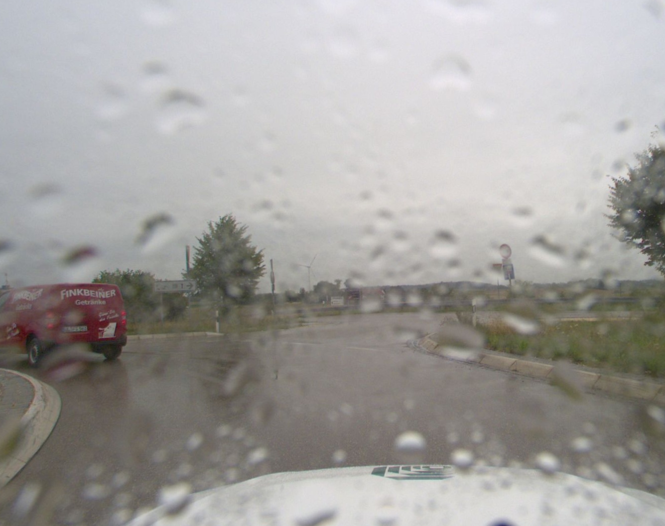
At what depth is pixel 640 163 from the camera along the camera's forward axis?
14.4m

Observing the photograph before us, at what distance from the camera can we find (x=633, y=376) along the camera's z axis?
6.25 meters

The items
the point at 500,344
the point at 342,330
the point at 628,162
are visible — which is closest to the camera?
the point at 500,344

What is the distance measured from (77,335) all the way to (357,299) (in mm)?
31237

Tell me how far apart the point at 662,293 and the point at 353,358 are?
10568 millimetres

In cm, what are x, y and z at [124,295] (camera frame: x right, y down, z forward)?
(-499, 80, 1289)

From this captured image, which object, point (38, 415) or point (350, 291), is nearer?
point (38, 415)

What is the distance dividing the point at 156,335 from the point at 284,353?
11.2m

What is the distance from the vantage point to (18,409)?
6.64m

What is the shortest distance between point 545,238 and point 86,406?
16.4 meters

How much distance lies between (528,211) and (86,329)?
15435mm

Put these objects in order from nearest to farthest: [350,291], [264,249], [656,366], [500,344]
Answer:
[656,366]
[500,344]
[264,249]
[350,291]

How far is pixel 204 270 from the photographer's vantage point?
29214 mm

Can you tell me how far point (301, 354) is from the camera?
12316 millimetres

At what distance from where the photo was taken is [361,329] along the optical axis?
20.4 meters

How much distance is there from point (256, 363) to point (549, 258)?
508 inches

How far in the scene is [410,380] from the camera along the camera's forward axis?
7.84m

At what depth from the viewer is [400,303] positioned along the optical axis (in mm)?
39169

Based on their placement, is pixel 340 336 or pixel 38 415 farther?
pixel 340 336

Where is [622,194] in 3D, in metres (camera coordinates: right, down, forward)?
(9.34, -2.19, 14.49)

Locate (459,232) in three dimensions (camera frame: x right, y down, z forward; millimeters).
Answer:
(5315, -1226, 19418)

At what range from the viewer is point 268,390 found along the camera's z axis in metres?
7.76
